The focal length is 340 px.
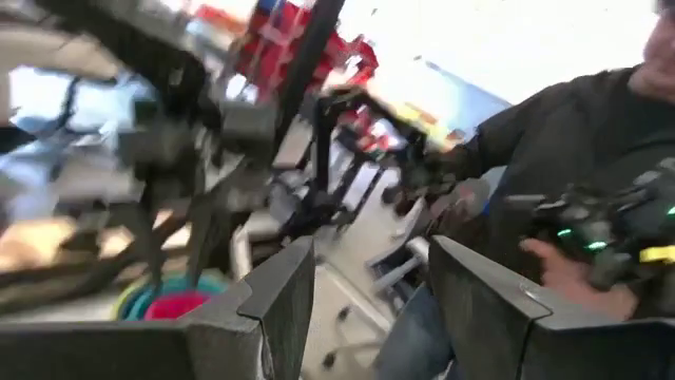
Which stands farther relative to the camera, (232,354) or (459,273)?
(459,273)

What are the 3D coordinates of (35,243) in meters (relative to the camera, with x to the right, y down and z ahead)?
(-0.419, 0.069, 0.463)

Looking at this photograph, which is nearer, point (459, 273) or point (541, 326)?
point (541, 326)

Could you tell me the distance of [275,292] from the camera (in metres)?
0.068

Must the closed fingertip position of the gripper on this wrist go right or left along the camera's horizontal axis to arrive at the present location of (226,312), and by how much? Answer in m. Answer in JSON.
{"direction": "left", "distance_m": 0.030}

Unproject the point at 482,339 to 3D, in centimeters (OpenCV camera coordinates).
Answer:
(3.1, 3.2, 7.4)

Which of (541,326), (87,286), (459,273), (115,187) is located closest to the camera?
(541,326)

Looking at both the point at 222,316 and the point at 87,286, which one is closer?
the point at 222,316

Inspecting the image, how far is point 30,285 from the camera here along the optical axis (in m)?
0.425

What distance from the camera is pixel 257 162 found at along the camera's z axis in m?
0.328

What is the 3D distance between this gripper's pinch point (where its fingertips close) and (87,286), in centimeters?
51.0

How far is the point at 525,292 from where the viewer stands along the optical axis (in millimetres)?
68

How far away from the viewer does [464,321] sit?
0.082 m

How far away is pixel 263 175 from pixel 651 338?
0.321 m

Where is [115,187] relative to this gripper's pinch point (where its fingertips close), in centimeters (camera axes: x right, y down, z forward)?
(-20.8, -2.4, 18.8)

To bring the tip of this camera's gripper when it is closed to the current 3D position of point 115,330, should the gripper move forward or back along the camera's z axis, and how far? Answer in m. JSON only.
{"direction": "back", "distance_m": 0.074}

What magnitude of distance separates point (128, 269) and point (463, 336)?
1.774 ft

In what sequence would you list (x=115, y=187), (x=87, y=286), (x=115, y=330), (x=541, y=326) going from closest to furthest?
(x=115, y=330) < (x=541, y=326) < (x=115, y=187) < (x=87, y=286)

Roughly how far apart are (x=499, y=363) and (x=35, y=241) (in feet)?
1.983

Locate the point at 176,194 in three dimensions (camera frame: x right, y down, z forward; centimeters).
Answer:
(-14.9, 0.1, 31.0)

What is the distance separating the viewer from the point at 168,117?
0.292 meters

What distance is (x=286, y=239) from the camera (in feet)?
2.509

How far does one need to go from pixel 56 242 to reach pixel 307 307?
554mm

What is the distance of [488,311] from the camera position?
0.071 metres

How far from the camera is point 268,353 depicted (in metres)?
0.062

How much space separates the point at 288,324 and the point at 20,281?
20.75 inches

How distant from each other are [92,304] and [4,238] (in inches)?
5.61
